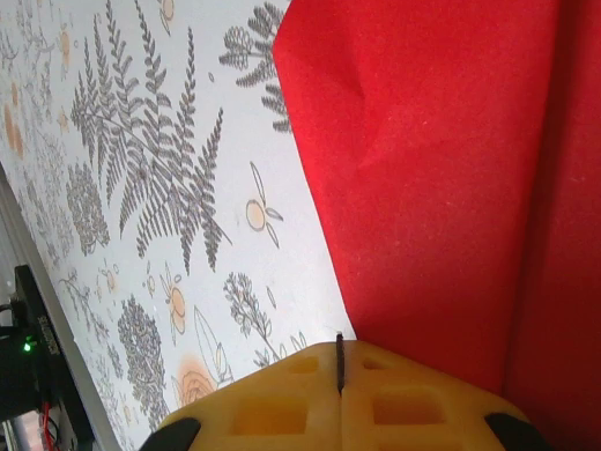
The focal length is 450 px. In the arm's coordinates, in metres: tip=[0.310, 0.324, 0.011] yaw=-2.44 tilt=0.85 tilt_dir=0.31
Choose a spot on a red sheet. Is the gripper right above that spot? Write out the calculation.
Red sheet: pixel (421, 47)
Going straight down, the gripper lands at: (355, 357)
Error right in the image ~ 0.019 m
Error up in the image ~ 0.061 m
Image right, in the arm's axes = (cos(yaw), sin(yaw)) = (cos(-2.44), sin(-2.44)) = (-0.764, -0.645)
Image up, in the arm's axes = (-sin(yaw), cos(yaw)) = (0.645, -0.764)
Move = error right * image right + error up * image up = 0.019 * (-0.764, -0.645) + 0.061 * (0.645, -0.764) = (0.025, -0.059) m
Target = tip + move = (0.310, 0.324) + (0.025, -0.059) = (0.335, 0.265) m
Distance to move = sqrt(0.025**2 + (-0.059)**2) = 0.064 m
Lined up (within 0.02 m)? 0.064 >= 0.02, so no
